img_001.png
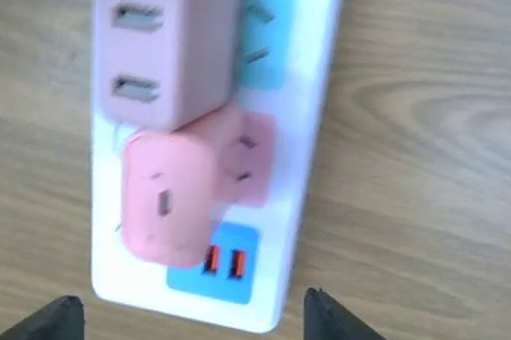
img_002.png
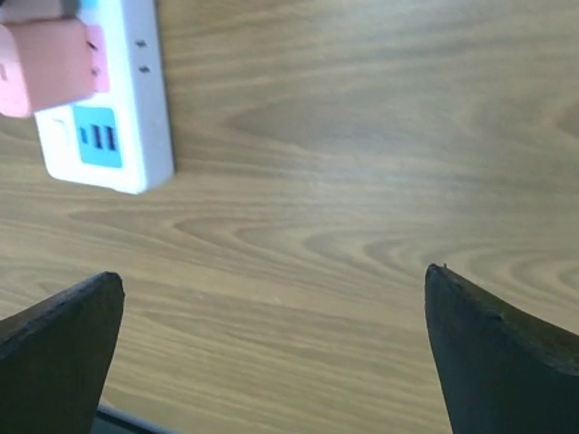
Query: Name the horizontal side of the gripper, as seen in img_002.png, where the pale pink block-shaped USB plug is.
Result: left
